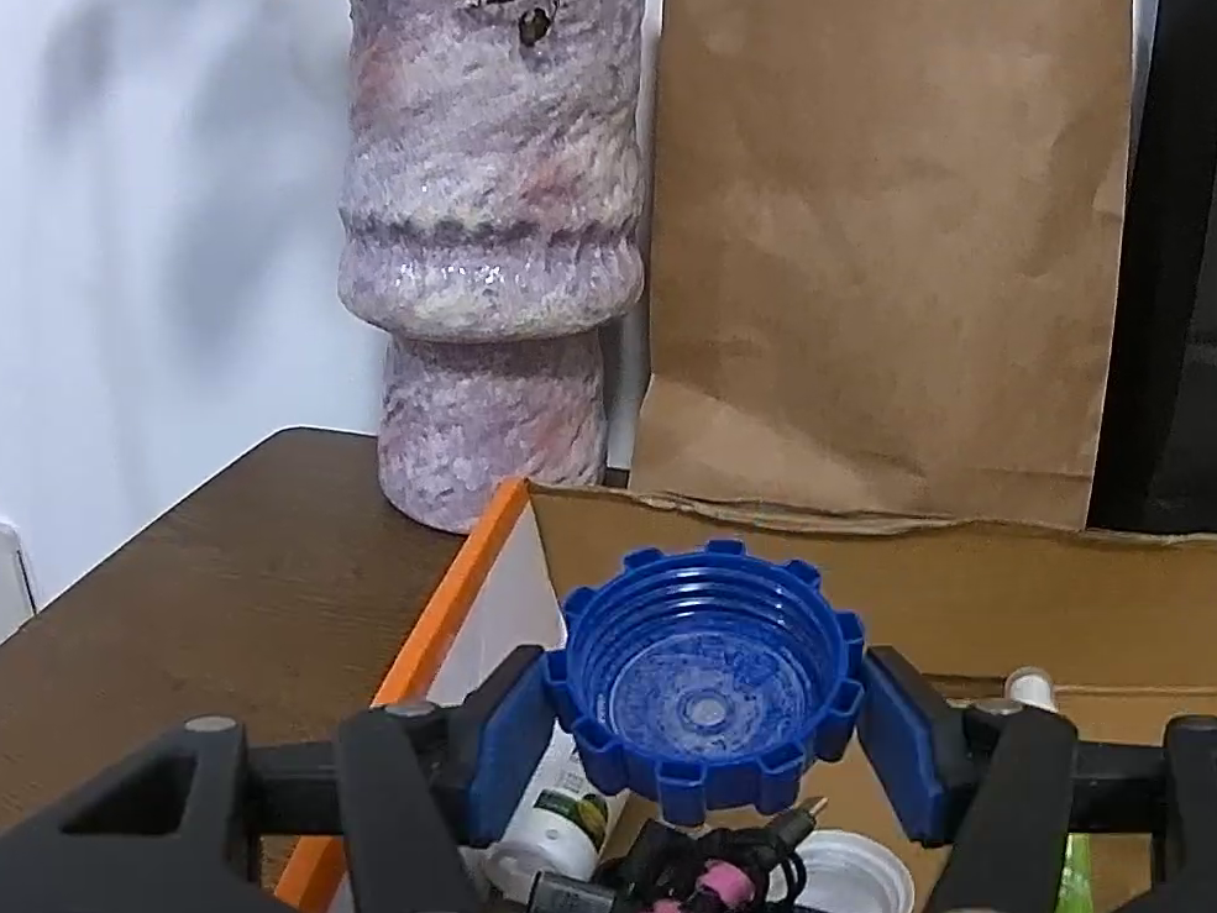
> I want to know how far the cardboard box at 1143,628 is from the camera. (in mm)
309 millimeters
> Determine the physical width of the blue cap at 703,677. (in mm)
49 millimeters
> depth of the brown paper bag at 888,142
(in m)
0.362 meters
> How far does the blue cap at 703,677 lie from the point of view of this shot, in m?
0.153 meters
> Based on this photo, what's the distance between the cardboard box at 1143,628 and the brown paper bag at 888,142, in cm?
21.7 centimeters
